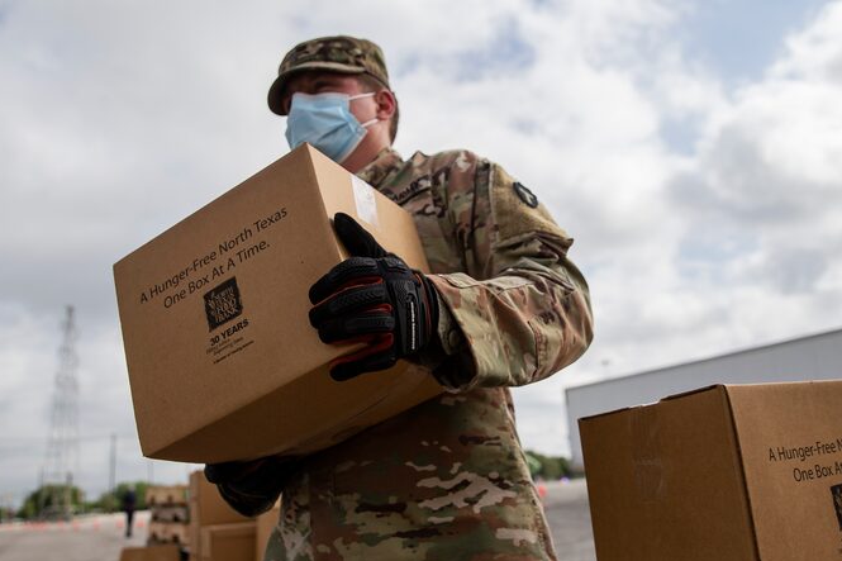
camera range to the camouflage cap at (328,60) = 1.83 metres
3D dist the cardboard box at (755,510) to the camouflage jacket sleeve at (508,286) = 0.44 metres
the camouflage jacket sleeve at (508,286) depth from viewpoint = 1.31 metres
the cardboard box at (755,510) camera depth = 1.21 metres
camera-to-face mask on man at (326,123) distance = 1.80 metres
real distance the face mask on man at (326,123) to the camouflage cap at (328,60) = 0.13 metres
